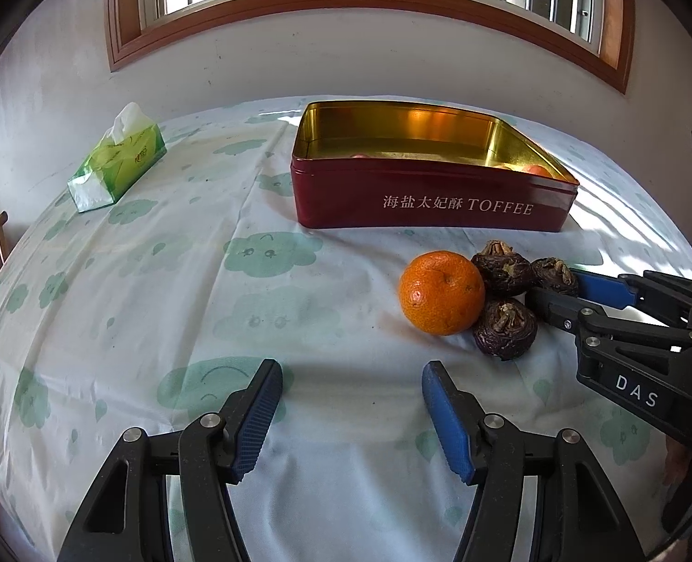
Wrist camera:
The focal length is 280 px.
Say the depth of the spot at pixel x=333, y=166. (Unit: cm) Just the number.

16.1

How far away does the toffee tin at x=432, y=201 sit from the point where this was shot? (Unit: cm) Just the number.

17.9

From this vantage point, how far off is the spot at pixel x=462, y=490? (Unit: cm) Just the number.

8.5

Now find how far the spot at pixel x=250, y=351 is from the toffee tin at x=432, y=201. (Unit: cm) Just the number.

14.6

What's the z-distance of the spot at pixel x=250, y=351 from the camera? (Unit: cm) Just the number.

13.1

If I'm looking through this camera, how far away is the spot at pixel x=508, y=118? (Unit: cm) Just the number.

44.9

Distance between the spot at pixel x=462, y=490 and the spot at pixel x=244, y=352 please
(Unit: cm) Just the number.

11.9

